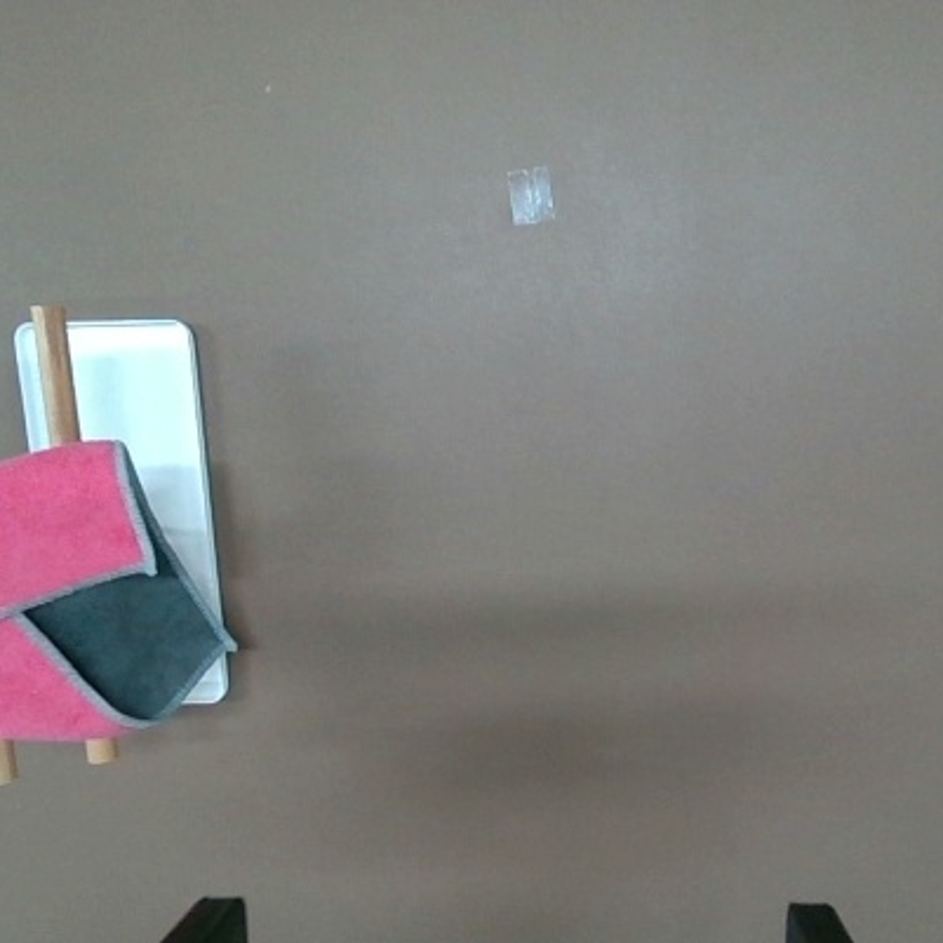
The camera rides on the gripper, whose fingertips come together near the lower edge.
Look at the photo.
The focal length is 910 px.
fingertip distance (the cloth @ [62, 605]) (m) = 0.394
